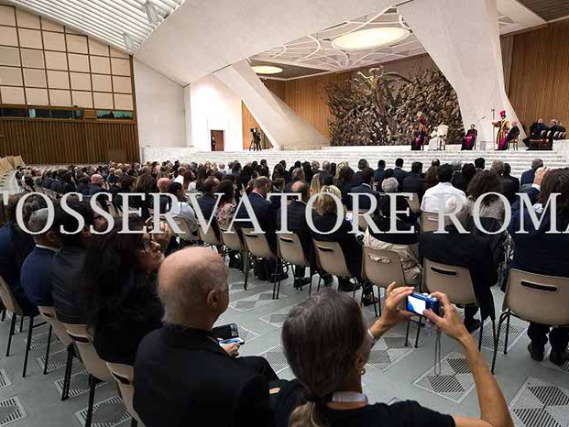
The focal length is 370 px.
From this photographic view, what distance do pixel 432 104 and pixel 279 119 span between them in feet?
25.6

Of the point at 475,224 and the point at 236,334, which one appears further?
the point at 475,224

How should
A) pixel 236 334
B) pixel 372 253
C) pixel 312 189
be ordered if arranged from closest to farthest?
pixel 236 334 → pixel 372 253 → pixel 312 189

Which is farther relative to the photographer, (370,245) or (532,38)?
(532,38)

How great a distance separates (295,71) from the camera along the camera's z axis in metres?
25.6

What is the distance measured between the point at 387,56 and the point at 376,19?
662 centimetres

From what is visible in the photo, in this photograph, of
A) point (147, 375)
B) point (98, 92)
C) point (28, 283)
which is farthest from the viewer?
point (98, 92)

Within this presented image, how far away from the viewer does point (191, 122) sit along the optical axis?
22.7m

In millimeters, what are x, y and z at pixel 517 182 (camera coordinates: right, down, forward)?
(3487, -460, 5355)

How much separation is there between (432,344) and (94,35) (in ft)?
74.5

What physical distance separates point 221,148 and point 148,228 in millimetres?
22455

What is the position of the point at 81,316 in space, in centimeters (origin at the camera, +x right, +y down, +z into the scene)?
(-117, 59, 215)

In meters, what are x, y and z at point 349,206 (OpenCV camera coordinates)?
(1.00, -0.11, 5.55)

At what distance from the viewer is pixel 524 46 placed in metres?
15.6

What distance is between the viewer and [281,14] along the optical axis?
491 inches

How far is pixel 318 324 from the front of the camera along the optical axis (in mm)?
885

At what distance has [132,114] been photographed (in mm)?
21710

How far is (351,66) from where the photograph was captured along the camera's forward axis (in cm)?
2318

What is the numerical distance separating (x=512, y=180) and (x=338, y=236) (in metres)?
3.47

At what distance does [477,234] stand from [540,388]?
4.24 ft

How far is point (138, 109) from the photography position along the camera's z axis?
21.8 metres

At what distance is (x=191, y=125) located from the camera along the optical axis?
74.6ft

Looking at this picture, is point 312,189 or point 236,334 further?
point 312,189
